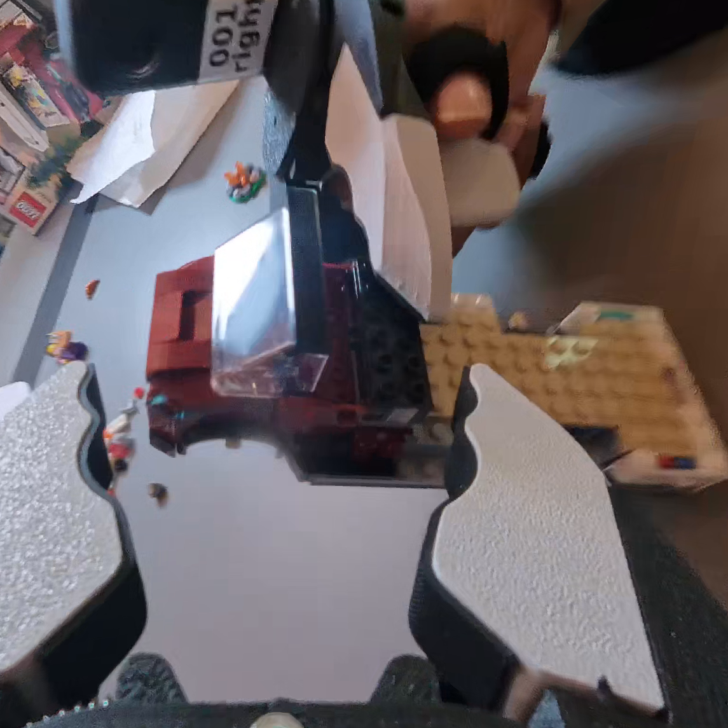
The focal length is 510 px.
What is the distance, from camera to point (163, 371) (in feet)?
0.411

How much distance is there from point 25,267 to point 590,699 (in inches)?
25.75

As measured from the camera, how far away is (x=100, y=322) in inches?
16.25

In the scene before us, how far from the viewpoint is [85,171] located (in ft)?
1.760

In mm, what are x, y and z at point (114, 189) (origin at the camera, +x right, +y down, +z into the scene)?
(-254, -174, 488)

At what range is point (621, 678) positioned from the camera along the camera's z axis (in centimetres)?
6.3

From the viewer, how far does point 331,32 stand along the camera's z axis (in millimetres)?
179

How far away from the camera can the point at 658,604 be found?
0.073 metres

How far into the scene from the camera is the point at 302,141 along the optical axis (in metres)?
0.202

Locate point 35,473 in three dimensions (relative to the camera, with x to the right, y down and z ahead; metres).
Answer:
(-0.056, 0.019, 0.078)

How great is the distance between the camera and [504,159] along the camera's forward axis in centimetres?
17.9

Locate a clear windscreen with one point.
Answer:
[255, 294]
